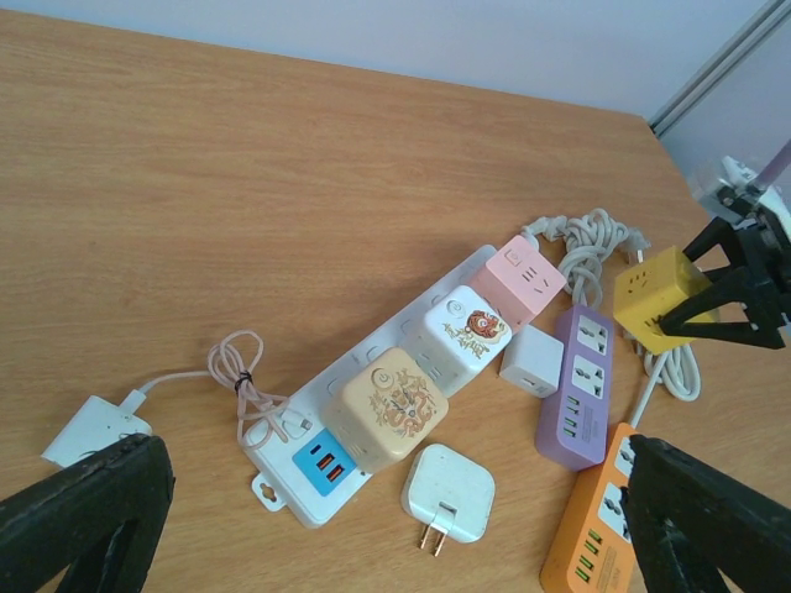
<question>If a horizontal line sweeps down the photo from its top edge, which would it touch first, the purple power strip seen at column 572, row 420 or the yellow socket cube seen at column 660, row 283?</question>
<answer>The yellow socket cube.</answer>
<question>If fog creeps into the image from the bottom edge, which of the orange power strip seen at column 591, row 555 or the yellow socket cube seen at column 660, row 283 is swallowed first?</question>
<answer>The orange power strip.</answer>
<question>If you covered the half of the photo that does show the yellow socket cube seen at column 660, row 283, which half would stay visible, left or right?</question>
<answer>Left.</answer>
<question>Moving leftward in the image from the yellow socket cube seen at column 660, row 283, is the gripper heading toward or away from the white adapter seen at column 449, row 491?</question>
<answer>Toward.</answer>
<question>Which side edge of the image is the purple power strip seen at column 572, row 420 not close to, right or left?</question>
<answer>Left.</answer>
<question>If the white adapter seen at column 449, row 491 were moved slightly leftward in the frame, would it get farther from the purple power strip seen at column 572, row 420 in the image?</question>
<answer>Yes.</answer>
